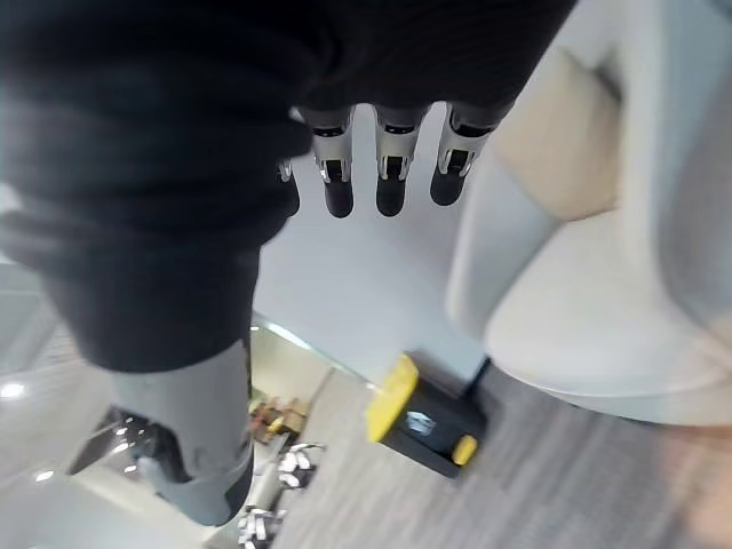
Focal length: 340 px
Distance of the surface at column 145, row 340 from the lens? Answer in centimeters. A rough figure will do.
7 cm.
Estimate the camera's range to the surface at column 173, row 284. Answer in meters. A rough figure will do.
0.06 m.
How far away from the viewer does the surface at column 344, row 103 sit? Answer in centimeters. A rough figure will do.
8 cm.
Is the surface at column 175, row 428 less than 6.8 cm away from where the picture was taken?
No.
